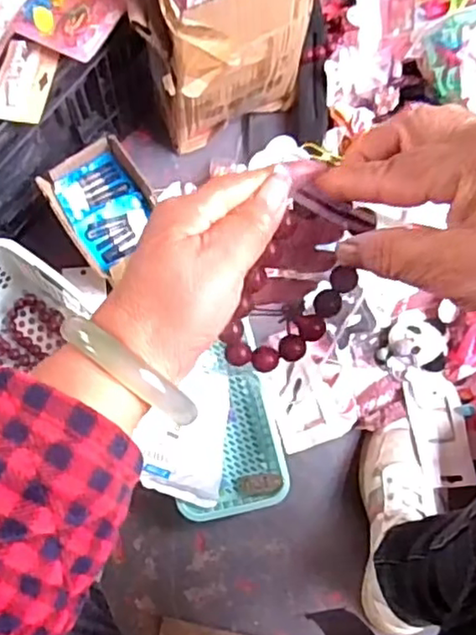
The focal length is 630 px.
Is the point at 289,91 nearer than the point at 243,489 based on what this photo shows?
No

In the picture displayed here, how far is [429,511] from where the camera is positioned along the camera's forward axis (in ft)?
2.262

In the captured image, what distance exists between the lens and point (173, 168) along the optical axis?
84.2cm

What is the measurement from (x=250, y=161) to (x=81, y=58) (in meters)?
0.264

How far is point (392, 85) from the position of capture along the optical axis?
2.746 ft

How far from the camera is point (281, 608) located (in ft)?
2.377

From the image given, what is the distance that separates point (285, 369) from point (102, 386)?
1.658 feet

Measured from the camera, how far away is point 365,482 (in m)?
0.739

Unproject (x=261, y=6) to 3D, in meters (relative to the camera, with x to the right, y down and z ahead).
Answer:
(0.017, -0.281, 0.631)

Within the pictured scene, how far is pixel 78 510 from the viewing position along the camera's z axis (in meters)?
0.248

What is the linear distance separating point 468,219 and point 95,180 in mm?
538

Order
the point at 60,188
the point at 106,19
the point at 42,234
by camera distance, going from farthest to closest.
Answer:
the point at 42,234 → the point at 60,188 → the point at 106,19

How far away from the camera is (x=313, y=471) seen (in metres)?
0.756

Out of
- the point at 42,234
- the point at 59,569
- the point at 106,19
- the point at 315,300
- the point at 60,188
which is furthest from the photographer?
the point at 42,234

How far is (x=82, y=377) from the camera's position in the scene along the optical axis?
26.3cm

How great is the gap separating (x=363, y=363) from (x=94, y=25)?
0.469 metres

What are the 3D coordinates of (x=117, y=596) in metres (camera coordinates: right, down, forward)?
(-0.143, 0.335, 0.710)

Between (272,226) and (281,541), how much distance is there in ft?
1.781

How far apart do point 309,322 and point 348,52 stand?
0.596m

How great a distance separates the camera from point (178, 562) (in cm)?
72.9

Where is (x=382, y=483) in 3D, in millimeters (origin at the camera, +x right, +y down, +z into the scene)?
(159, 187, 707)

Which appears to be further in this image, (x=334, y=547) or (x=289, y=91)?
(x=289, y=91)

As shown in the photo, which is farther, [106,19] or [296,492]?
[296,492]
